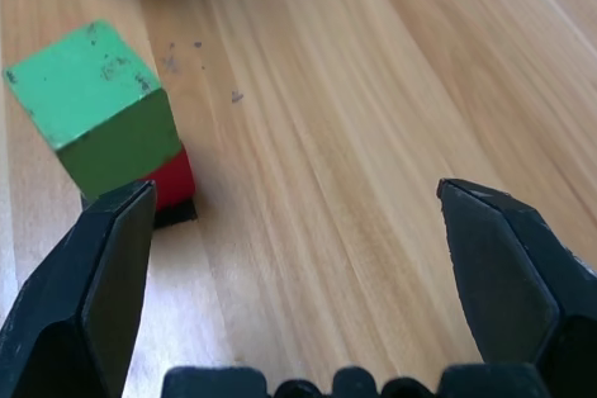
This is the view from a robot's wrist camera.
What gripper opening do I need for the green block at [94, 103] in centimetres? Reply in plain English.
About 3.9 centimetres across.
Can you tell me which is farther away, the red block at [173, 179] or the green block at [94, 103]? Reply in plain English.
The red block is deeper.
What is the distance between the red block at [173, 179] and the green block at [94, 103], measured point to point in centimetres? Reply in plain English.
Just about 5.5 centimetres.
